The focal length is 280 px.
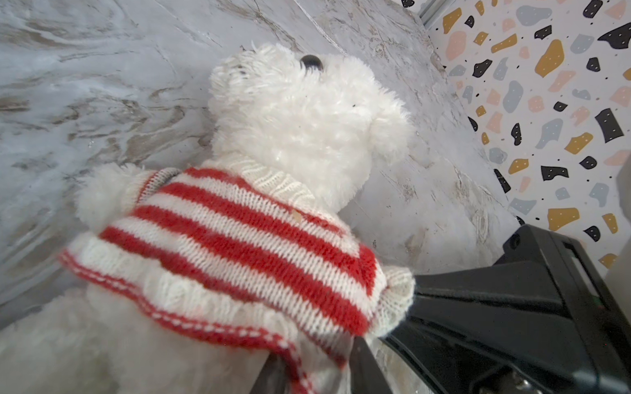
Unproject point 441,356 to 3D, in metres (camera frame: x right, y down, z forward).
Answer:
(0.059, 0.070, 0.128)

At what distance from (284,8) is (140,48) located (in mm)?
221

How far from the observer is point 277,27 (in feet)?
1.221

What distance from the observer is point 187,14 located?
0.981ft

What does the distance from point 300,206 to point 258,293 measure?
41mm

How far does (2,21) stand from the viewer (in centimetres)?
20.6

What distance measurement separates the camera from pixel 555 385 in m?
0.094

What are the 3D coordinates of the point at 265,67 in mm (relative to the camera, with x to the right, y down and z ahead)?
(-28, -68, 156)

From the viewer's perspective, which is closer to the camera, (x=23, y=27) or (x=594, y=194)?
(x=23, y=27)

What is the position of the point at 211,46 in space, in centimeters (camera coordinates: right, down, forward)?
(-11.2, -15.1, 29.9)

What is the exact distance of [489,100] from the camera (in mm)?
626

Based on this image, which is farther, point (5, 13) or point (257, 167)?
point (5, 13)

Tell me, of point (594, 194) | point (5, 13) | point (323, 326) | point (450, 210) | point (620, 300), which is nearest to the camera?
point (323, 326)

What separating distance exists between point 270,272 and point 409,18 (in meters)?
0.723

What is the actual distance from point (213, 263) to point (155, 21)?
278mm

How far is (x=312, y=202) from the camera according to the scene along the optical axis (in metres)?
0.131

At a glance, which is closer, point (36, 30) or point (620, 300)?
point (620, 300)

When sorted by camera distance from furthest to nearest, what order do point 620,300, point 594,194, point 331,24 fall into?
point 594,194 > point 331,24 > point 620,300

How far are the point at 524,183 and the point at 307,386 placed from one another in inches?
26.46

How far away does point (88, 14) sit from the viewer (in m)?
0.242

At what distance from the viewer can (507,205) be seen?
524 millimetres

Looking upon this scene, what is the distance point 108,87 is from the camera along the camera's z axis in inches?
8.90

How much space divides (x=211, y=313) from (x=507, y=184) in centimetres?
69.0
